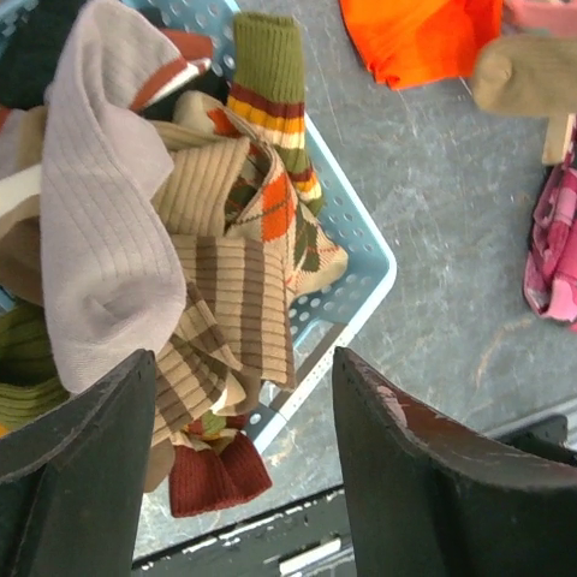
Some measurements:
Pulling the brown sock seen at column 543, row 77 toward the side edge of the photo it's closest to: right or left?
right
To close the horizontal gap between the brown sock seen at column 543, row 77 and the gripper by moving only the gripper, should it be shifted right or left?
right
